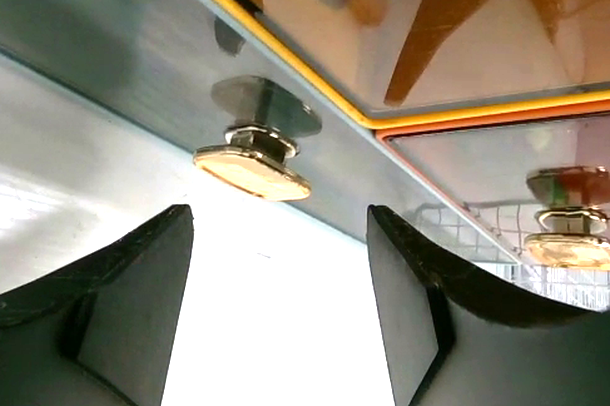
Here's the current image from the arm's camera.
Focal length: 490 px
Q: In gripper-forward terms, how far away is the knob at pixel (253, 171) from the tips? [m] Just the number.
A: 0.010
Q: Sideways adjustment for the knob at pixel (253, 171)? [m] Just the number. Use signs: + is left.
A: 0.007
